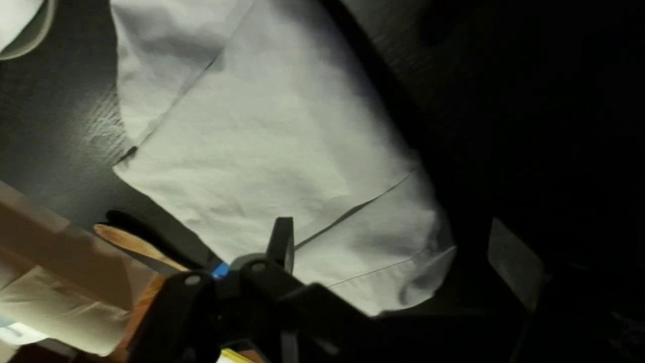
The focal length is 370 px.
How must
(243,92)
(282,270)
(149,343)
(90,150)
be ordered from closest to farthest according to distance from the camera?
(149,343) → (282,270) → (243,92) → (90,150)

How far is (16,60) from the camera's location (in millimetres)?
271

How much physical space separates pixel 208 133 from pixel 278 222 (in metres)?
0.16

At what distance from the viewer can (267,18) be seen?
0.21 metres

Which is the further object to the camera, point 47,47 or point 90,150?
point 90,150

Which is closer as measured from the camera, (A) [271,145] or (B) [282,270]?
(B) [282,270]

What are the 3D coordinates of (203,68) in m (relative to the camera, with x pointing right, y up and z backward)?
(-0.082, 0.078, -0.250)

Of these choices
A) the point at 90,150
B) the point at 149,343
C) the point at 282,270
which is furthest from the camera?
the point at 90,150

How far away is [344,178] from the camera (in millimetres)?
281

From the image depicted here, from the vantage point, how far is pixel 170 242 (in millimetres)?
434

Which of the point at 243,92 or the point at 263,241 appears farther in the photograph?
the point at 263,241

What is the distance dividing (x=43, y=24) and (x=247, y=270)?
19.3 centimetres

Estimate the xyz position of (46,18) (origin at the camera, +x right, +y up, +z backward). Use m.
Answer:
(-0.150, 0.089, -0.200)

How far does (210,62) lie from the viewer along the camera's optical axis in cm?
24.7

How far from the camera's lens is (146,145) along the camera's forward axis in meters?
0.31

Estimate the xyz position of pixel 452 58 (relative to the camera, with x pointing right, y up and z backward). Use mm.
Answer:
(76, 74, -218)

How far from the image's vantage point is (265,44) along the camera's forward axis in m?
0.23

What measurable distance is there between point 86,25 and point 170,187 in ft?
0.47

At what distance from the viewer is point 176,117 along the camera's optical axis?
0.923ft

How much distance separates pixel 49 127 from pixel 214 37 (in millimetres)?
198

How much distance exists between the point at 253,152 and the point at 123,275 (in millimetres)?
1132

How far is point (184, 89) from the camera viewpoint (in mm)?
263

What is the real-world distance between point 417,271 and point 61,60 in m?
0.30
